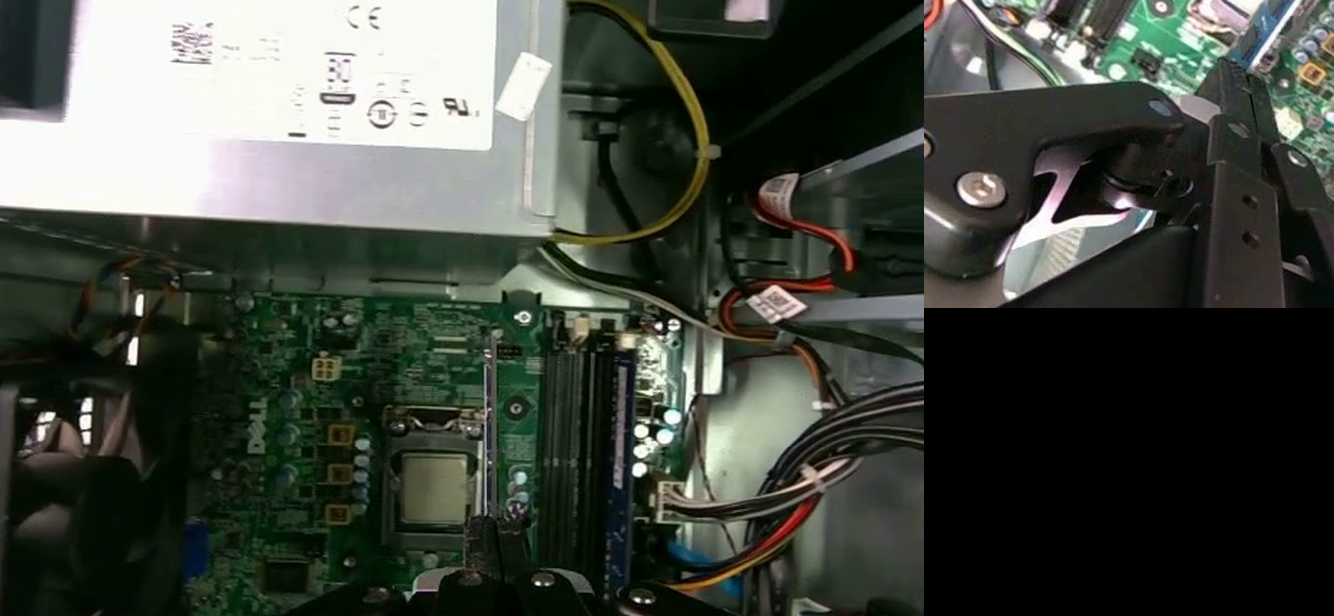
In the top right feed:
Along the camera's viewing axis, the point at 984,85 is 309 millimeters out.
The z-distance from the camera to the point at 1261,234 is 87 millimeters.
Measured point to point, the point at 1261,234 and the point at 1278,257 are 5 millimeters apart.
